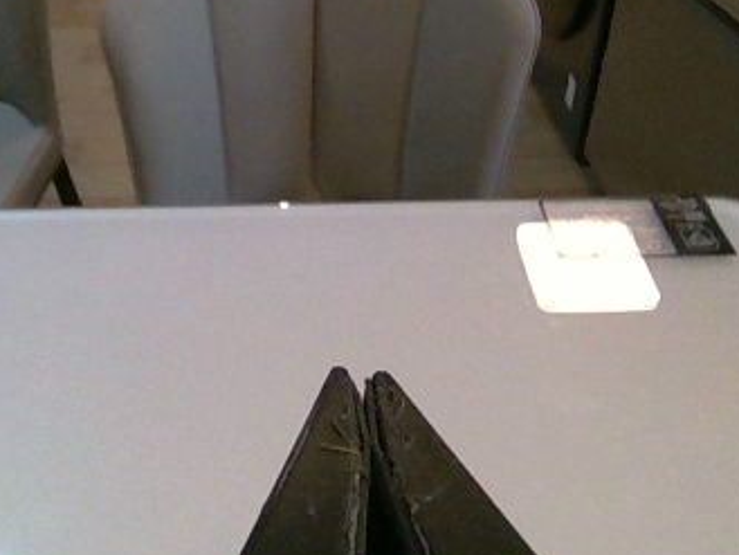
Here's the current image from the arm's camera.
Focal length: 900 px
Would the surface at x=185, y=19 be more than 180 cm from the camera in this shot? No.
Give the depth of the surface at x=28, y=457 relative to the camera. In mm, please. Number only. 535
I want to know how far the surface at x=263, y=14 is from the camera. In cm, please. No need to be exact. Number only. 102
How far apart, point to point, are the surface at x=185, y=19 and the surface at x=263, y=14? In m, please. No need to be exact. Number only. 0.09
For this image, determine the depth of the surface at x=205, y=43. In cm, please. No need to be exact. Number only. 102
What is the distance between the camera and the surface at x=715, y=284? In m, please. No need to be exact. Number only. 0.70
